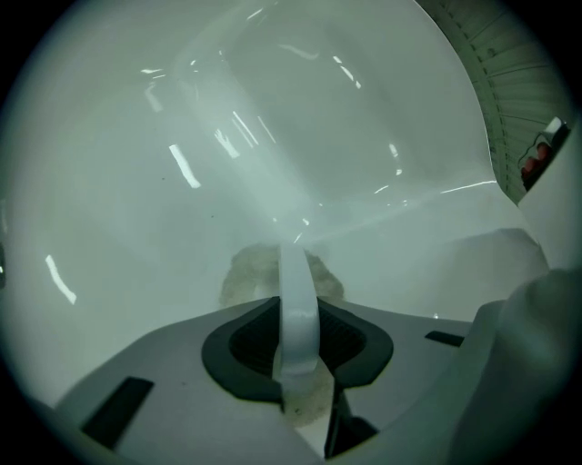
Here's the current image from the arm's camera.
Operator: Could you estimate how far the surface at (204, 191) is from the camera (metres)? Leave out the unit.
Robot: 0.194
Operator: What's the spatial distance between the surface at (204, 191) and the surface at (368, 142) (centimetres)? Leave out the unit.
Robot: 29.4
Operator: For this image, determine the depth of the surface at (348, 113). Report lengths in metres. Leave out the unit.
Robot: 0.185
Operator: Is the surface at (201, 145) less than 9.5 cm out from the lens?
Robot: no
